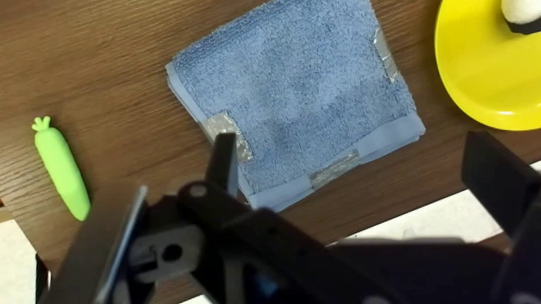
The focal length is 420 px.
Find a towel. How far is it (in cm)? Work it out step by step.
Location: (296, 87)
Edges: (251, 9), (339, 176)
Apparent size = √((339 − 251)² + (176 − 9)²) = 189 px
Real size ≈ 16.4 cm
Distance from the camera = focal length × real size ÷ apparent size = 420 × 16.4 ÷ 189 = 36.4 cm
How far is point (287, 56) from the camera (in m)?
0.333
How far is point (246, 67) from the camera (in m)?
0.337
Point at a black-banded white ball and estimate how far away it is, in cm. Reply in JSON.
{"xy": [530, 3], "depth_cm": 31.8}
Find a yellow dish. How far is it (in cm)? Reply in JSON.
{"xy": [486, 58], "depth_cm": 36.5}
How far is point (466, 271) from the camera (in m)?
0.086
